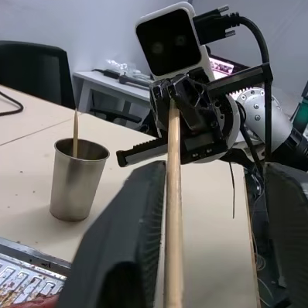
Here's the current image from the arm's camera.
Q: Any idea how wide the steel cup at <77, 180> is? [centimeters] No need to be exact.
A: The span of the steel cup at <77, 180> from edge to edge is 5 cm.
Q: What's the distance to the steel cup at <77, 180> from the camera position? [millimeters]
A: The camera sees the steel cup at <77, 180> at a depth of 349 mm.
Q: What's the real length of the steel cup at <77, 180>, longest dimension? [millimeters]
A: The estimated length of the steel cup at <77, 180> is 99 mm.
